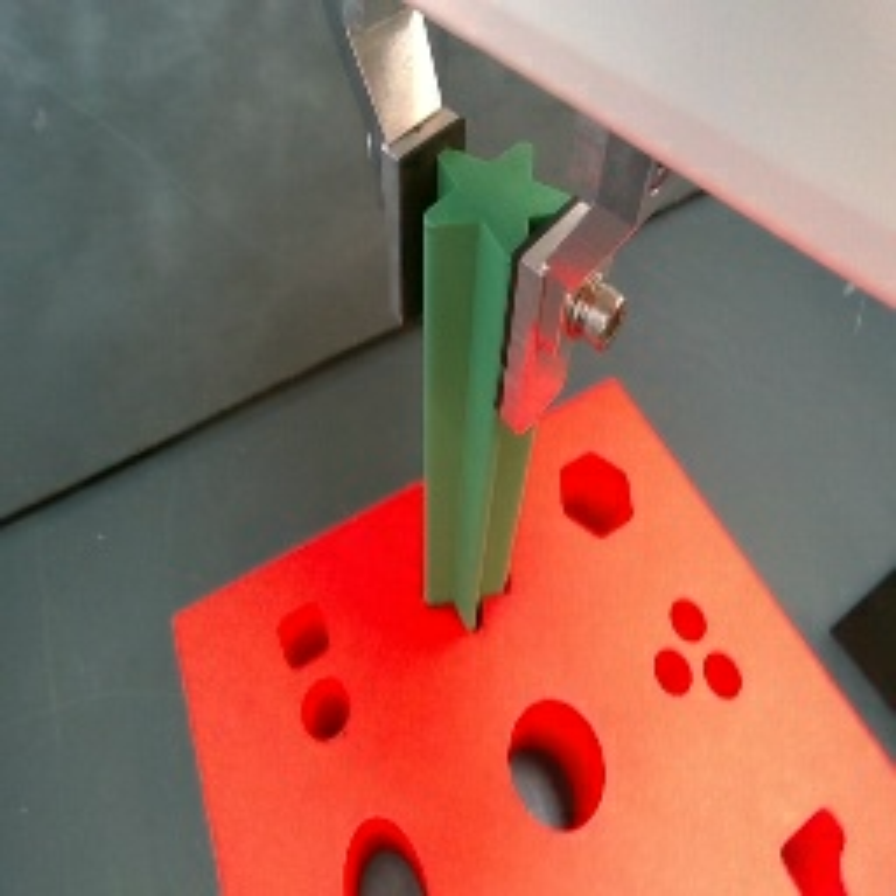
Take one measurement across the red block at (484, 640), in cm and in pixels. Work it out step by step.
True span ≈ 25.5 cm
Edge pixels: (176, 640), (799, 640)
Span in pixels = 799 - 176 = 623 px
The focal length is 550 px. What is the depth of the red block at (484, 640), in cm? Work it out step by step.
Depth = focal length · true span / span in pixels = 550 · 25.5 / 623 = 22.5 cm
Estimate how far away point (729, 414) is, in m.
0.348
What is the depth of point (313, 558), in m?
0.238
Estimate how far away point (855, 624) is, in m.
0.266
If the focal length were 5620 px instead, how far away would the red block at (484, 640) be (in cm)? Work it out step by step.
Depth = focal length · true span / span in pixels = 5620 · 25.5 / 623 = 230.0 cm
